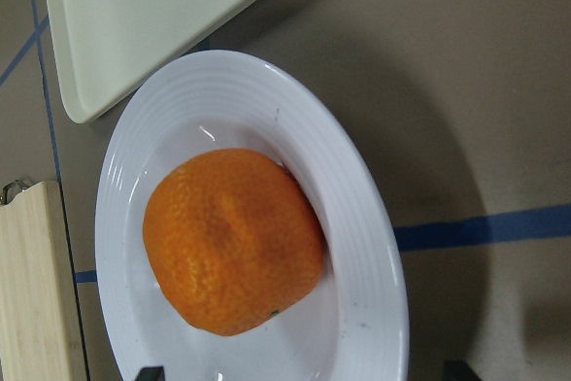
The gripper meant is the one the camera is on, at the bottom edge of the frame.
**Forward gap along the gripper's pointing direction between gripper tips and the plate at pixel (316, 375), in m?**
0.036

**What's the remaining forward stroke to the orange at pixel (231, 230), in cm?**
0.6

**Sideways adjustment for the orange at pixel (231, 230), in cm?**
left 2.4

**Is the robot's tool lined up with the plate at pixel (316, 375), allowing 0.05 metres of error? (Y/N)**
Y

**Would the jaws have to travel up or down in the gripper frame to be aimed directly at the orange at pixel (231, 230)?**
up

